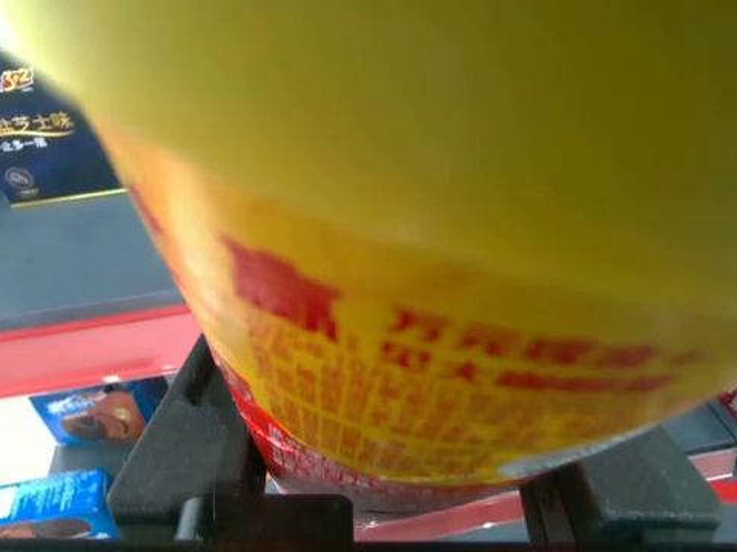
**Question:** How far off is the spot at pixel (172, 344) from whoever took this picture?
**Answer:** Looks like 27.7 cm.

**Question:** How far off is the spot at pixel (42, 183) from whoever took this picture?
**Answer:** Looks like 32.4 cm.

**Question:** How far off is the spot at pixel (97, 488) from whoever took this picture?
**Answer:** Looks like 50.1 cm.

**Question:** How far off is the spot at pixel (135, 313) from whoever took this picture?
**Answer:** Looks like 27.1 cm.

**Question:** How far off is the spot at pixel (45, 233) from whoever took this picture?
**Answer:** Looks like 31.5 cm.

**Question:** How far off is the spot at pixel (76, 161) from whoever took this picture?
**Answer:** Looks like 31.9 cm.

